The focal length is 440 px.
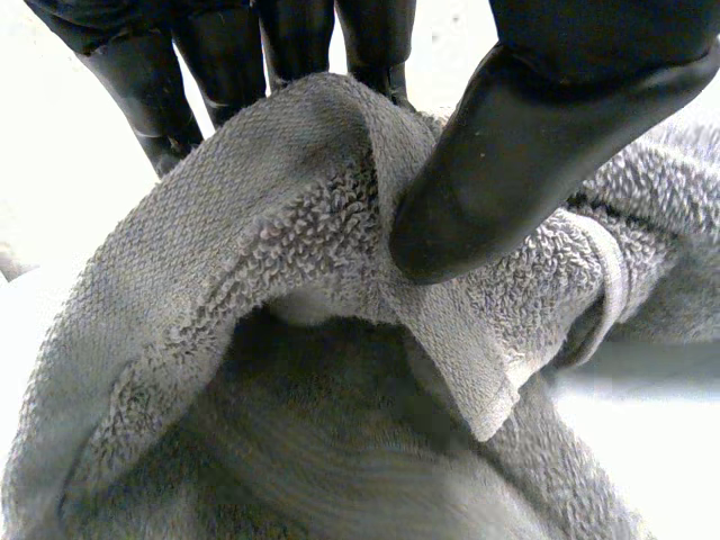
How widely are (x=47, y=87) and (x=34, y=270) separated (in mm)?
236

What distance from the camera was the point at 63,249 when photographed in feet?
1.966

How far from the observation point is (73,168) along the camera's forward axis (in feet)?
1.864

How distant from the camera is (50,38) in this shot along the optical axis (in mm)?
514

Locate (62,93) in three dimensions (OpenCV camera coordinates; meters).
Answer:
(-0.366, -0.221, 0.537)

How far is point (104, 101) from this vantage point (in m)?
0.551

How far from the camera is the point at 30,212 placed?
1.876 ft

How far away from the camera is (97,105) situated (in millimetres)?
550

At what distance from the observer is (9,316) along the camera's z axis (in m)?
0.480

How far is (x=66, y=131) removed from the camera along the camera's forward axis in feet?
1.810

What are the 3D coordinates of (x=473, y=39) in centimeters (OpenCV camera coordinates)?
(16.2, -33.9, 63.6)

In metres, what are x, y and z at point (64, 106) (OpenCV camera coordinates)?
(-0.367, -0.207, 0.541)

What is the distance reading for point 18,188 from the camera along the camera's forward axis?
55.9 centimetres
